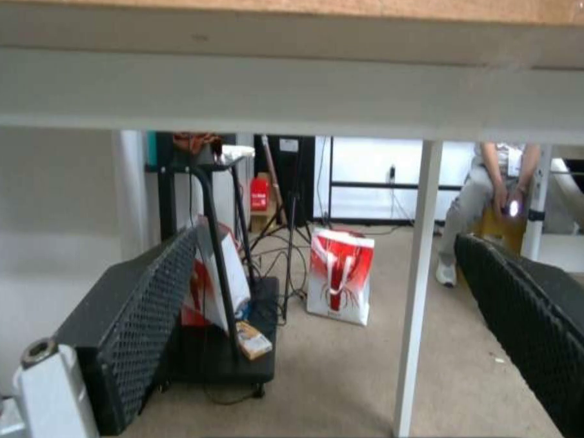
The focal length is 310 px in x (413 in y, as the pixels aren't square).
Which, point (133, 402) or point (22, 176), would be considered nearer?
point (133, 402)

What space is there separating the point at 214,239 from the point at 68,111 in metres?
0.76

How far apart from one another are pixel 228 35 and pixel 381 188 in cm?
273.7

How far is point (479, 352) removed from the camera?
1300 mm

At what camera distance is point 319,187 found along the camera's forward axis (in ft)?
9.67

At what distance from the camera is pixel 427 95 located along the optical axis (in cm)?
26.9

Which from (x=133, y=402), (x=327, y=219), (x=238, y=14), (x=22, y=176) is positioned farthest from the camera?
(x=327, y=219)

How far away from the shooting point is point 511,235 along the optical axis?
168.5 cm

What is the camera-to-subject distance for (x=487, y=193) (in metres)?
1.71

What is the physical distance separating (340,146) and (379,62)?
2686mm

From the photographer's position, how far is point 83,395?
6.8 cm

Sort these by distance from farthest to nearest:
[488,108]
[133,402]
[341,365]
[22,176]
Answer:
[341,365] → [22,176] → [488,108] → [133,402]

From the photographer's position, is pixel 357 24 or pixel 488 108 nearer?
pixel 357 24

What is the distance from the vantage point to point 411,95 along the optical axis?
26.9cm

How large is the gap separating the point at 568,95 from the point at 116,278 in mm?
353

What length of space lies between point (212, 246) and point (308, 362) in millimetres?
507

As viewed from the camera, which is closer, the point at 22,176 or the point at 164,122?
the point at 164,122

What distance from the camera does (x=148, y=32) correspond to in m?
0.21

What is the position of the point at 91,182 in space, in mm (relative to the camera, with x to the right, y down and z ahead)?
(-542, -75, 856)

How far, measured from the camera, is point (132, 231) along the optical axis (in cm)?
94.9

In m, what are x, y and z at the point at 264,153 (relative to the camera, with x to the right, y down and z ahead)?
(-0.247, -0.448, 2.864)

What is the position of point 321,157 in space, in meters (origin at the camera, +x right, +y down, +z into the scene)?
(0.279, -0.425, 2.908)

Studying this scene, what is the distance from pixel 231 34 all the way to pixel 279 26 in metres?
0.04
